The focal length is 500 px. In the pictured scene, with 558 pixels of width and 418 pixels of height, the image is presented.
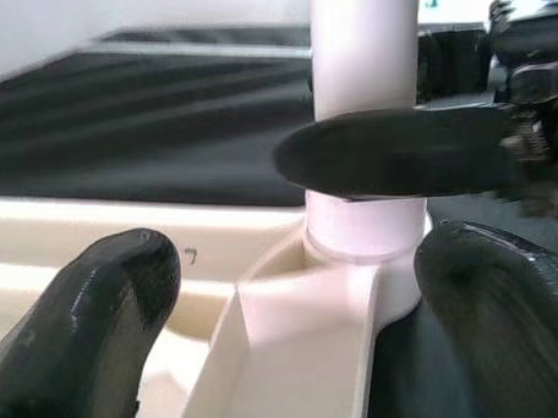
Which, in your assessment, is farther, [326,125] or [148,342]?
[326,125]

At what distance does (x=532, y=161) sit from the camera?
0.141 meters

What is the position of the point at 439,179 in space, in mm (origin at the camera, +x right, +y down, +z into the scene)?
(47, -8, 147)

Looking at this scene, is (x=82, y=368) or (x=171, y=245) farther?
(x=171, y=245)

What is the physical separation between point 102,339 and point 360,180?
10.8cm

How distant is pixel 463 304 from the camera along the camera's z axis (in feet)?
0.281

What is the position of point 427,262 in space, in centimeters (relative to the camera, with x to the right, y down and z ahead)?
(2.9, 1.1, 9.8)

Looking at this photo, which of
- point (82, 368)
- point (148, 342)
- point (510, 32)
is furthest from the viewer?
point (510, 32)

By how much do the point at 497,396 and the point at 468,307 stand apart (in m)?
0.015

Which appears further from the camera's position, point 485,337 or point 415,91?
point 415,91

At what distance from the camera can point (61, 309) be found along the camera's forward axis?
0.064 metres

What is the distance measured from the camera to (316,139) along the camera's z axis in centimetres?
16.0

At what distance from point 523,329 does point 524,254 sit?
0.038ft

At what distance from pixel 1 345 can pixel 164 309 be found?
0.117ft

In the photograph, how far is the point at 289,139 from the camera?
0.166m

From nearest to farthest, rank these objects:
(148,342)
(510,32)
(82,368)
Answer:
(82,368) → (148,342) → (510,32)

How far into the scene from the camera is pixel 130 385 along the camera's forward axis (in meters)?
0.076

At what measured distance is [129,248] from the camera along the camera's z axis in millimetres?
85

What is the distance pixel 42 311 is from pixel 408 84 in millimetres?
131

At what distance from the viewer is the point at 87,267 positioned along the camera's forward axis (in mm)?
73

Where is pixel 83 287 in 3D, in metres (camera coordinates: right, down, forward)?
(-0.027, 0.011, 0.068)

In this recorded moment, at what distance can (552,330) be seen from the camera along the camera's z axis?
6.4 centimetres

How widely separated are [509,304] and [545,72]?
87 mm
